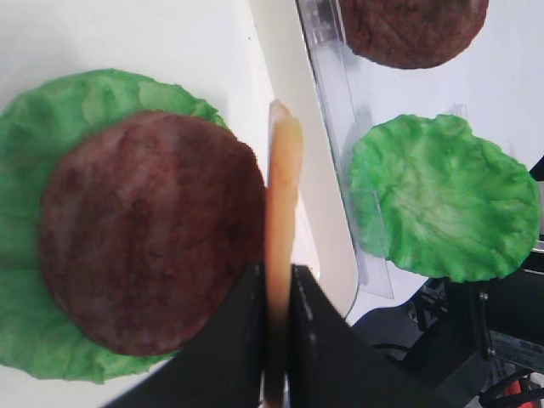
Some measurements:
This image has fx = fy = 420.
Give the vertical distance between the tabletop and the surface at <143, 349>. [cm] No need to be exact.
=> 4 cm.
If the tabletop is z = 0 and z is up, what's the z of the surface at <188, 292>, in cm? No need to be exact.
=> 4 cm.
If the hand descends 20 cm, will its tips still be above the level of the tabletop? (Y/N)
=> N.
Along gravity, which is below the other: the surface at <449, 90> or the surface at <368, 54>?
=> The surface at <449, 90>.
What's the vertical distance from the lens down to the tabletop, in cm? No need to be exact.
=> 18 cm.
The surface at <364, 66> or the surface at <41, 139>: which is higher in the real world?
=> The surface at <41, 139>.
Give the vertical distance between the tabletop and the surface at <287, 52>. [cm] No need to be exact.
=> 2 cm.
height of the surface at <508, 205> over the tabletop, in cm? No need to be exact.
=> 9 cm.
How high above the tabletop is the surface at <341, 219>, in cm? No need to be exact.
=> 2 cm.
